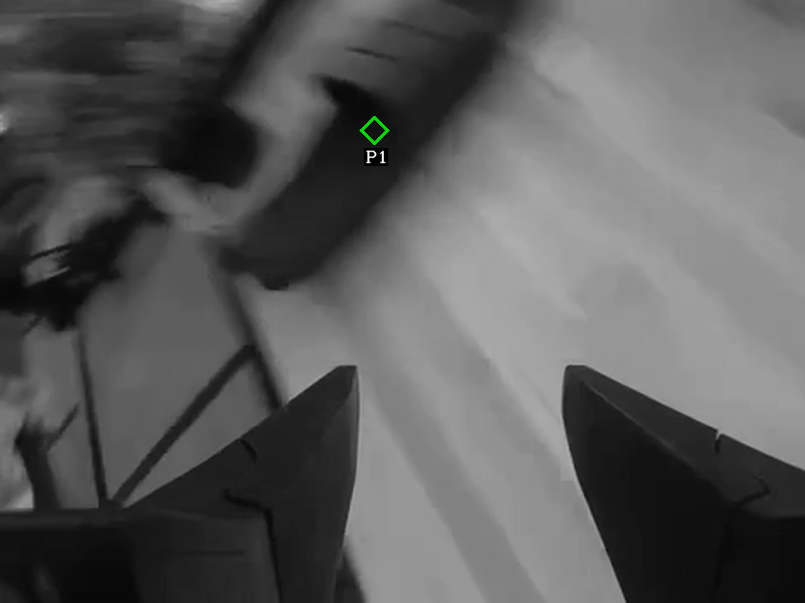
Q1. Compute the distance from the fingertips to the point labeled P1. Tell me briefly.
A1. Something like 296mm.

